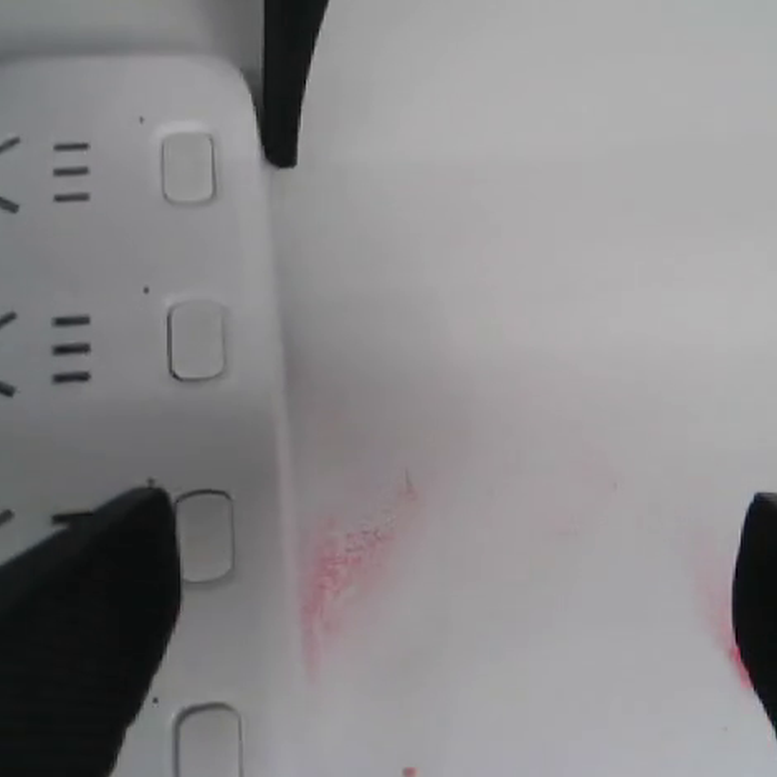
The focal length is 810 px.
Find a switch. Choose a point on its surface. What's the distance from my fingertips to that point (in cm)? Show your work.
Where the fingertips would meet: pixel (459, 591), depth ≈ 12.0 cm
Switch: pixel (205, 513), depth ≈ 16.7 cm
Forward = object depth - fingertip depth = 16.7 - 12.0 = 4.7 cm
Right of the fingertips ≈ -5.1 cm
Down from the fingertips ≈ -0.3 cm
Distance = sqrt(forward^2 + right^2 + down^2) = sqrt(4.7^2 + (-5.1)^2 + (-0.3)^2) = 6.9 cm
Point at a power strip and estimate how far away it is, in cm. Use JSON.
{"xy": [103, 329], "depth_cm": 17.3}
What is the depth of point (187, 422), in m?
0.171
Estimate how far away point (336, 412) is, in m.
0.204
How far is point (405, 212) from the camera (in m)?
0.219
